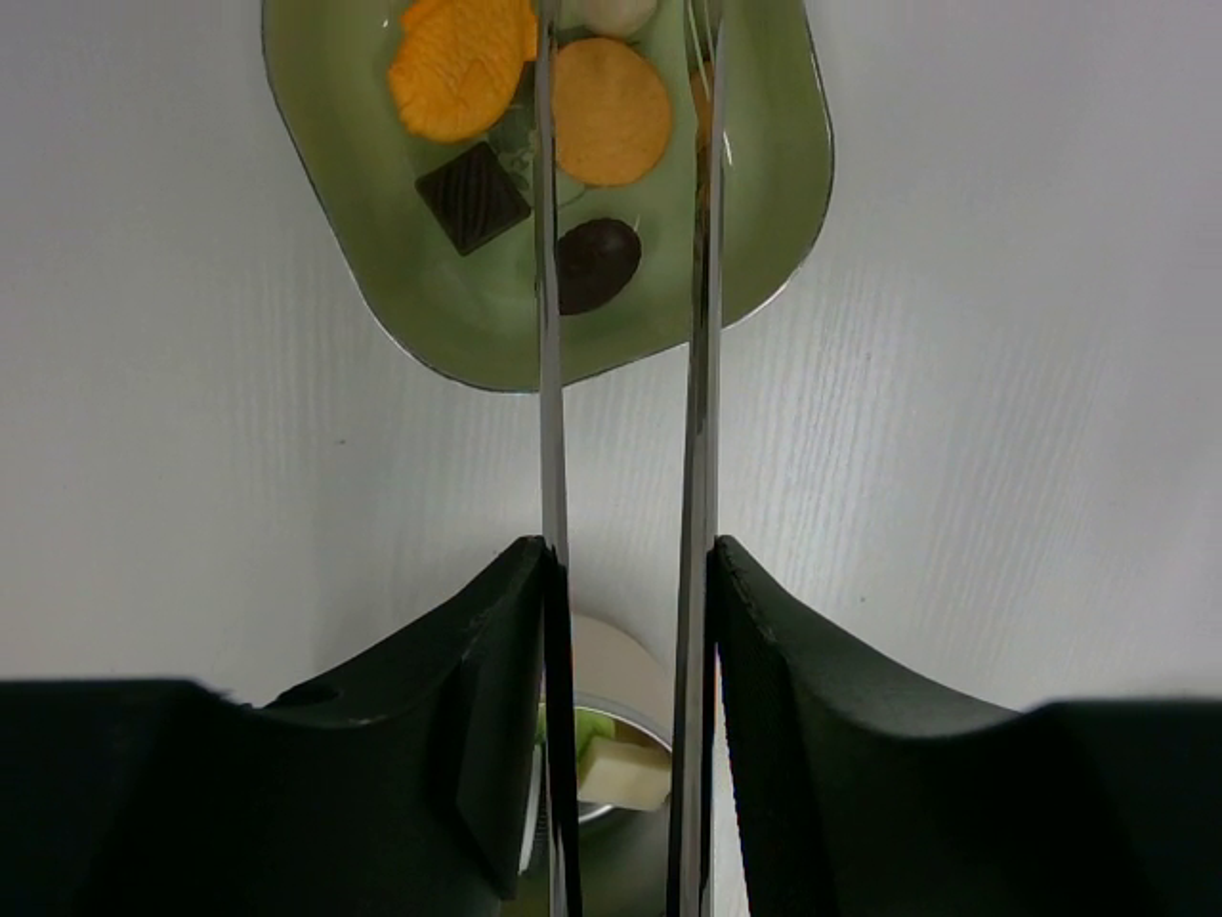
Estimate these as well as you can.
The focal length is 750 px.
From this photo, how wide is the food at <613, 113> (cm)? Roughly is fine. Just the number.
4
